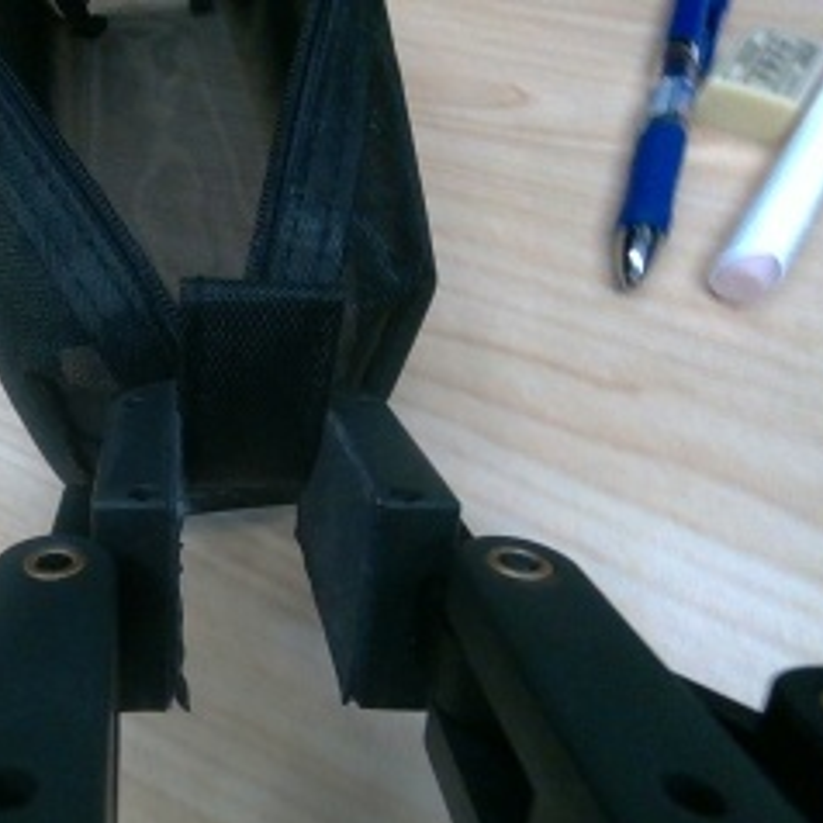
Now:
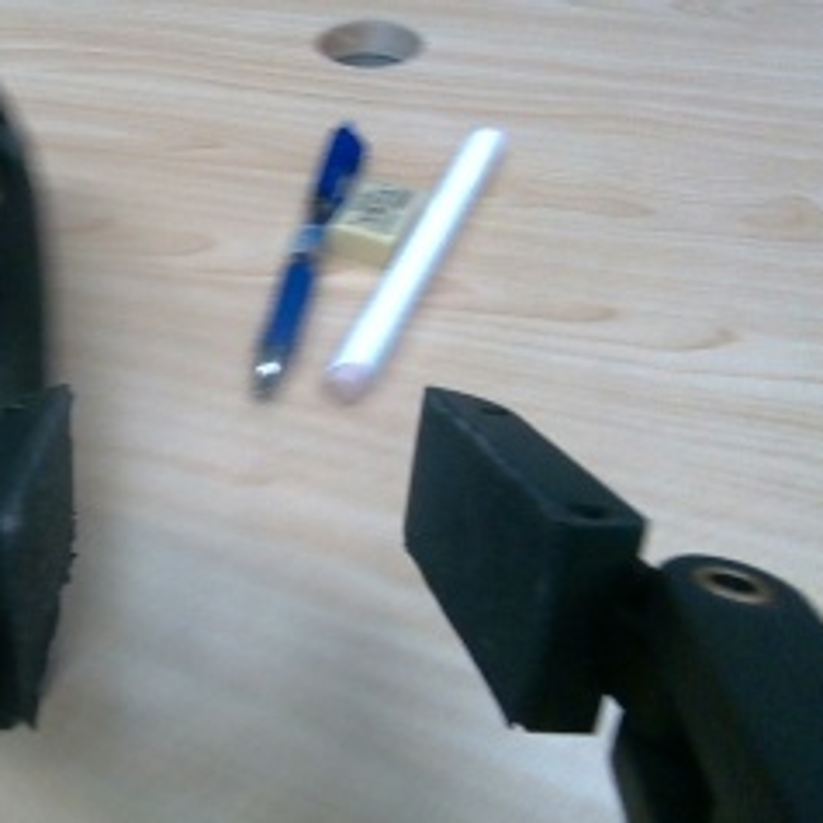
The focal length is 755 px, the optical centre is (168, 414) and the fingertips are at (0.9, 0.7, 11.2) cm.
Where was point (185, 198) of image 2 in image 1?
[486, 43]
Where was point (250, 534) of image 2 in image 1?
[623, 449]
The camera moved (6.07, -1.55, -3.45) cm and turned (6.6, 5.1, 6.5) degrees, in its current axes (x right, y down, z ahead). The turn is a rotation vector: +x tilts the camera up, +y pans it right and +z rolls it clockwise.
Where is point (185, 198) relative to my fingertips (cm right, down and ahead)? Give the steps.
Same point in image 1: (486, 43)
Lens distortion: small
With the camera's turn undone = (486, 43) rotated by (-6.6, -5.1, -6.5) degrees = (361, 128)
Shift in x = 361 - 185 = 176 px
Pixels from centre = 361 - 168 = 193 px
Depth = (focal length * move right - pixels from centre * move ahead) / shift = (755 * 6.07 - 193 * (-3.45)) / 176 = (4582.85 - (-665.85)) / 176 = 5248.7 / 176 = 29.8 cm
Right of the camera = (x - centre x) * depth / focal length = (185 - 168) * 29.8 / 755 = 0.7 cm
Down from the camera = (y - centre y) * depth / focal length = (198 - 414) * 29.8 / 755 = -8.5 cm
From the fingertips = (right, down, depth) - fingertips = (0.7, -8.5, 29.8) - (0.9, 0.7, 11.2) = (-0.2, -9.2, 18.6) cm
Would closing now pinch that exact spot? no
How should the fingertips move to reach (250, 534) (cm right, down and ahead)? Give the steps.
Same point in image 1: (623, 449)
Lens distortion: small
With the camera's turn undone = (623, 449) rotated by (-6.6, -5.1, -6.5) degrees = (545, 487)
Shift in x = 545 - 250 = 295 px
Pixels from centre = 545 - 168 = 377 px
Depth = (focal length * move right - pixels from centre * move ahead) / shift = (755 * 6.07 - 377 * (-3.45)) / 295 = (4582.85 - (-1300.65)) / 295 = 5883.5 / 295 = 19.9 cm
Right of the camera = (x - centre x) * depth / focal length = (250 - 168) * 19.9 / 755 = 2.2 cm
Down from the camera = (y - centre y) * depth / focal length = (534 - 414) * 19.9 / 755 = 3.2 cm
From the fingertips = (right, down, depth) - fingertips = (2.2, 3.2, 19.9) - (0.9, 0.7, 11.2) = (1.3, 2.5, 8.7) cm
Would closing now pinch that exact spot? no
